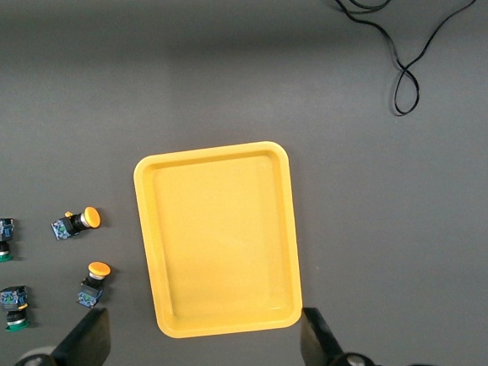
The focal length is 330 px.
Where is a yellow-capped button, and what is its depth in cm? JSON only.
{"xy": [98, 268], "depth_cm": 59.7}
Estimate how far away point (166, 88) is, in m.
0.571
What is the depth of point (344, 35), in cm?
55.0
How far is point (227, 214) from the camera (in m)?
0.593
